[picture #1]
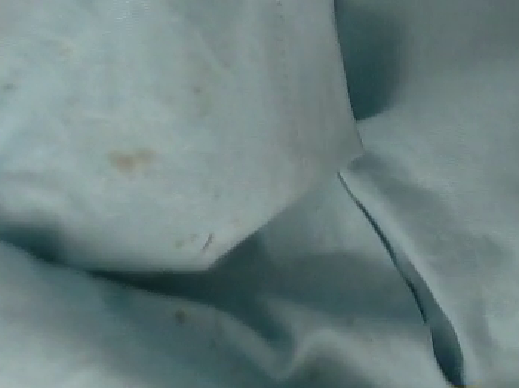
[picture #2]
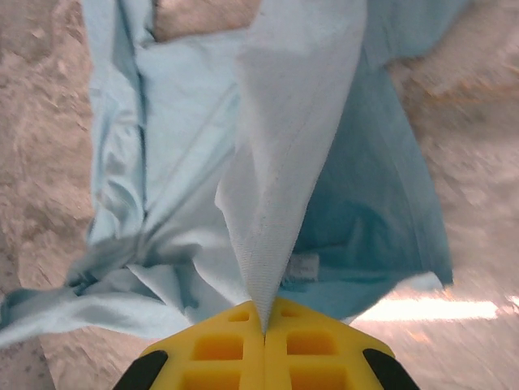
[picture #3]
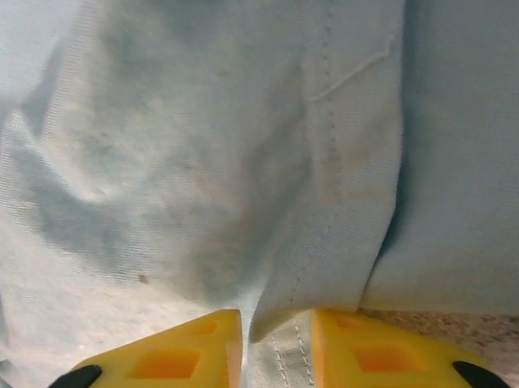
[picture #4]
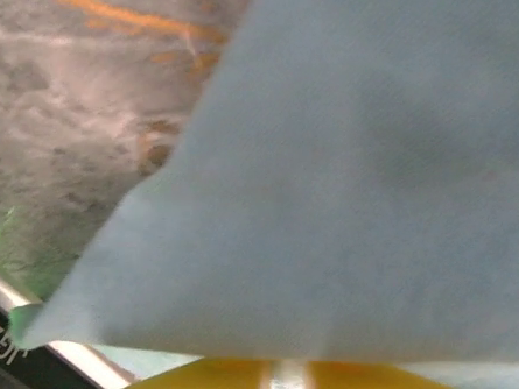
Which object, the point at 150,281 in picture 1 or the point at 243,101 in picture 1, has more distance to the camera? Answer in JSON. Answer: {"estimate": "point at 150,281 in picture 1"}
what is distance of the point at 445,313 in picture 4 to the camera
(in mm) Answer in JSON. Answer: {"estimate_mm": 70}
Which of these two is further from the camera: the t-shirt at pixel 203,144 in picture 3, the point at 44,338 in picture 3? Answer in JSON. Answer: {"estimate": "point at 44,338 in picture 3"}
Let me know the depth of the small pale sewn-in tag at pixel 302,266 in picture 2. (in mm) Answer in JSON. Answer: {"estimate_mm": 243}
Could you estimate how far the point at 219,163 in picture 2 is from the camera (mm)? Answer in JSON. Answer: {"estimate_mm": 314}
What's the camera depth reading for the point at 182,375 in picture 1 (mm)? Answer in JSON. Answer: {"estimate_mm": 154}
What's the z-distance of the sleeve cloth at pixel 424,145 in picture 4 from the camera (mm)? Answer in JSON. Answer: {"estimate_mm": 56}
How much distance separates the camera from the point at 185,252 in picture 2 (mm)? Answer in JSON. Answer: {"estimate_mm": 342}
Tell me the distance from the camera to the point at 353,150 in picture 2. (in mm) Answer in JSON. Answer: {"estimate_mm": 241}
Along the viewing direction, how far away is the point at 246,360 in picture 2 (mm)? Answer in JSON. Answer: {"estimate_mm": 61}
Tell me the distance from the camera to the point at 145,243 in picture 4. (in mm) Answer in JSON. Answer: {"estimate_mm": 72}
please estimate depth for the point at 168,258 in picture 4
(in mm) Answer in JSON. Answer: {"estimate_mm": 71}
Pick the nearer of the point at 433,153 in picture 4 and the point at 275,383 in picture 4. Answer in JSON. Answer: {"estimate": "point at 433,153 in picture 4"}
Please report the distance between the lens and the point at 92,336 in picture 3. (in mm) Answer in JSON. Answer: {"estimate_mm": 119}
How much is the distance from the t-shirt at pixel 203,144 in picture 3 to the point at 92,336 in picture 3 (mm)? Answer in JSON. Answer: {"estimate_mm": 74}
